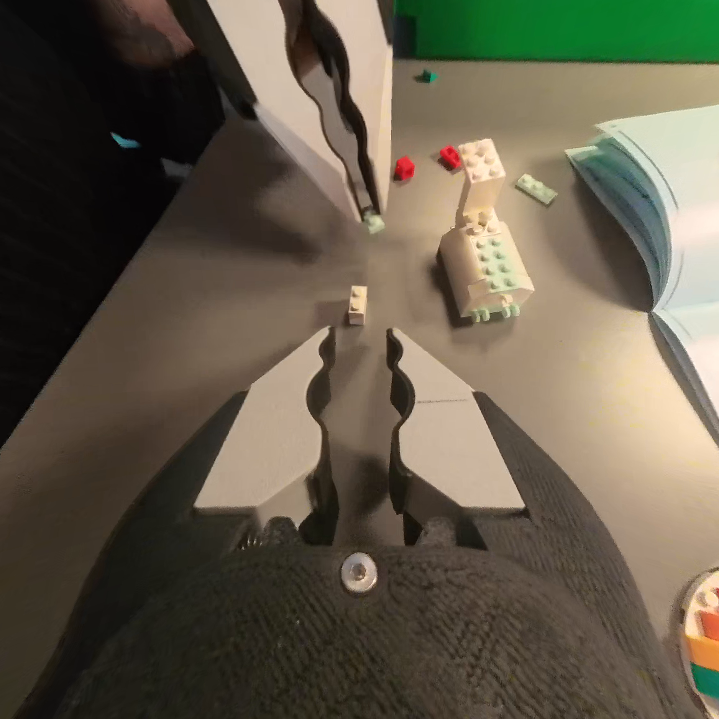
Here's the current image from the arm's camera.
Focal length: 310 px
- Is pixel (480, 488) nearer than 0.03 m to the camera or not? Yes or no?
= No.
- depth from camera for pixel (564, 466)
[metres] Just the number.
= 0.139
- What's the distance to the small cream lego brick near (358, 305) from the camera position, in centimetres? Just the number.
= 15.4
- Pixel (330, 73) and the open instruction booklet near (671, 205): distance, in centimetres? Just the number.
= 18.4
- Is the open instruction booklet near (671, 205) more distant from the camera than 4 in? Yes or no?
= Yes.
